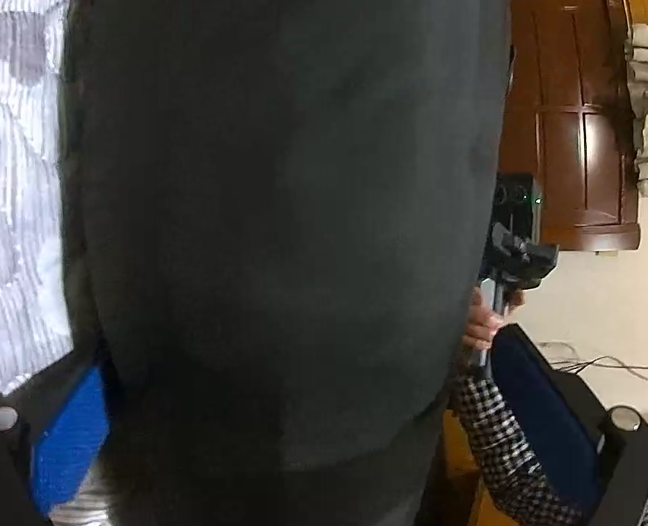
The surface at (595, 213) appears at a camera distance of 120.8 centimetres.
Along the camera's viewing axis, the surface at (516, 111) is 117.8 centimetres out.
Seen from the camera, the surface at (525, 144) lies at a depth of 120.1 centimetres.
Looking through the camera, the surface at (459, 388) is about 44.9 centimetres away.
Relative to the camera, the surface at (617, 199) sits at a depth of 117.7 centimetres.
